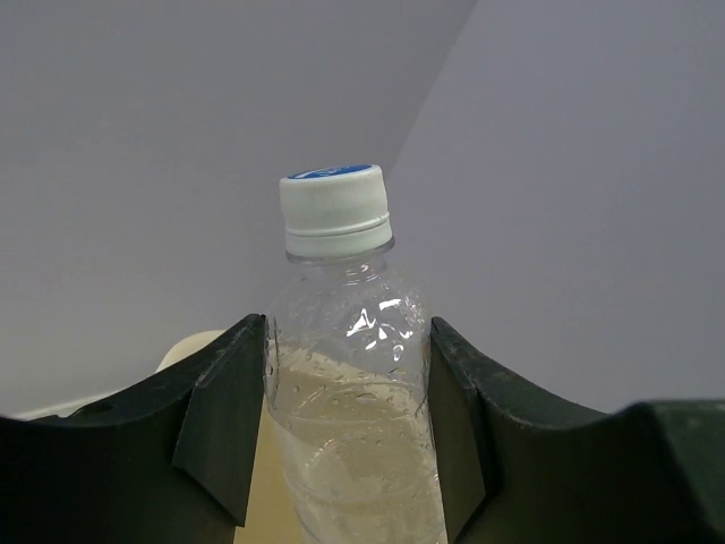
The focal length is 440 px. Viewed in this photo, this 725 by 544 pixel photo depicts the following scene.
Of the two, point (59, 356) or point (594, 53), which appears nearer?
point (594, 53)

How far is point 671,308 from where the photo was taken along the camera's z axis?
396 mm

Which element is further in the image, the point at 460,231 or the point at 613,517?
the point at 460,231

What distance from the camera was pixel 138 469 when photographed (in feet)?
0.208

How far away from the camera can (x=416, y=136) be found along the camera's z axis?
0.560m

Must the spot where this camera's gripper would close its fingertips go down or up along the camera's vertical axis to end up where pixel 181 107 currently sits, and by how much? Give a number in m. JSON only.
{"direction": "up", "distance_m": 0.161}

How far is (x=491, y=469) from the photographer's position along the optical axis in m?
0.074

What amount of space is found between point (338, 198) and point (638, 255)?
0.393m

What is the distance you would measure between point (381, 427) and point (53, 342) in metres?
0.456

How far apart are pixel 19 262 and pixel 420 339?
0.395m

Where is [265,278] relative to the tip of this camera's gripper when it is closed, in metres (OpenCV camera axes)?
(-0.127, -0.017, 0.438)

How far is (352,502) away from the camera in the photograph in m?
0.135

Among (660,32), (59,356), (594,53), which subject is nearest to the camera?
(660,32)

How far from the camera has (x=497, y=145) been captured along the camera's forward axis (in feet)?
1.612

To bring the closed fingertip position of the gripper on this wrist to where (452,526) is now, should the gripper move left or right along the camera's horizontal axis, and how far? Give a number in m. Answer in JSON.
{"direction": "right", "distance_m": 0.027}

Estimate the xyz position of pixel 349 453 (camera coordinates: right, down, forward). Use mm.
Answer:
(-5, 51, 129)

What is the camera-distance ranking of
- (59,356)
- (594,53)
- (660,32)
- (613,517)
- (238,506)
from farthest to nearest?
(59,356) → (594,53) → (660,32) → (238,506) → (613,517)

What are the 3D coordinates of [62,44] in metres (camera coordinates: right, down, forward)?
(-0.205, -0.158, 0.297)

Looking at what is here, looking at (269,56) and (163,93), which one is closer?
(163,93)

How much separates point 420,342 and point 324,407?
33 millimetres

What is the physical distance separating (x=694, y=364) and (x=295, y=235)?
0.416 meters

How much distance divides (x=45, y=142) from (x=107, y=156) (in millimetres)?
43

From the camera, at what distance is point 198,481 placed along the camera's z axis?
0.085m

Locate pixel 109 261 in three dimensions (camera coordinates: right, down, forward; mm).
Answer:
(-248, -17, 425)

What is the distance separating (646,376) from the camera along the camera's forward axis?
0.412 meters

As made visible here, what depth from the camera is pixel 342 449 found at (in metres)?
0.129

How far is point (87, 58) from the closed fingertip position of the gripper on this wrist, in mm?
302
